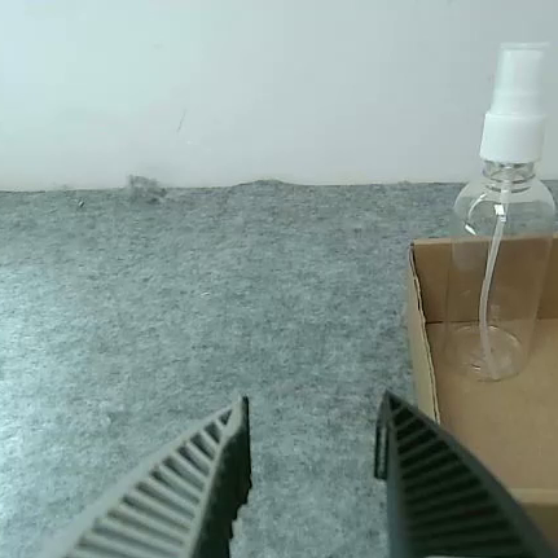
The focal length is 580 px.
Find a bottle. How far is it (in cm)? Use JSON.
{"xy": [502, 212], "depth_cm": 27.5}
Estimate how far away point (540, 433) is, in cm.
29.5
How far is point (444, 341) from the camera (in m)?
0.34
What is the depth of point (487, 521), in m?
0.09
